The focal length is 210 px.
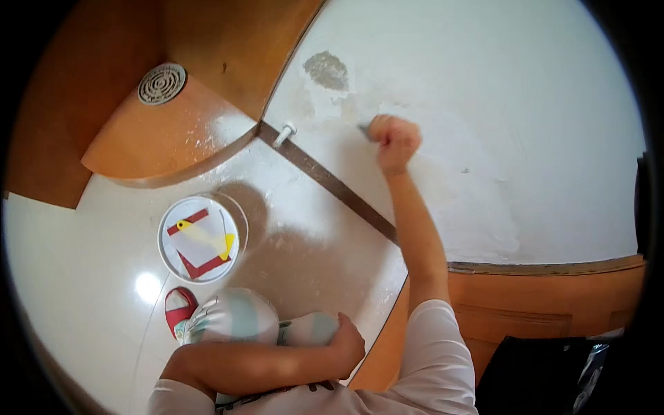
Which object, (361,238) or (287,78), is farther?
(361,238)

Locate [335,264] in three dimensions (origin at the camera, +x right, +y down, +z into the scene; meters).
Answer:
(0.024, 0.189, 0.686)

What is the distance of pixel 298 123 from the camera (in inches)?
18.00

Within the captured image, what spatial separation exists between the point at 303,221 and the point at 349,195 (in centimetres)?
16.1

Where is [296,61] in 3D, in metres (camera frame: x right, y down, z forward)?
(-0.053, -0.250, 0.301)

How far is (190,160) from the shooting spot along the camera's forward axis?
0.412 meters

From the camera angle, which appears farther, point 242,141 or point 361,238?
point 361,238

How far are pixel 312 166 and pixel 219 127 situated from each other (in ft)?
0.927

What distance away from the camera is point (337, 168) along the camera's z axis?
1.818 ft

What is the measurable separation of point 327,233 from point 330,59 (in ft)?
1.709

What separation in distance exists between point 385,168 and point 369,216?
444 mm

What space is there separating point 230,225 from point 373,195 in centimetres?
38.4

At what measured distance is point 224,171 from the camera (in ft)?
1.803

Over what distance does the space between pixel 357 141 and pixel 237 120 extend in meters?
0.305

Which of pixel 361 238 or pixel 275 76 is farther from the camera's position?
pixel 361 238

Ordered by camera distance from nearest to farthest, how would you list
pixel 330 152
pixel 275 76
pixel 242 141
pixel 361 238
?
1. pixel 275 76
2. pixel 330 152
3. pixel 242 141
4. pixel 361 238

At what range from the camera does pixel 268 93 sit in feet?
1.247

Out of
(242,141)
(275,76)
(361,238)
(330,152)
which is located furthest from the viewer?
(361,238)

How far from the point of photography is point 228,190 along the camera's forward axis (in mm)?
551

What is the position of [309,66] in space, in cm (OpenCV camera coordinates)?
(-3.2, -23.8, 30.3)

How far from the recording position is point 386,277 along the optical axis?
0.786 m

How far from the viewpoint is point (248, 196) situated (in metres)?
0.573

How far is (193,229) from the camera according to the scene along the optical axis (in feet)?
1.159
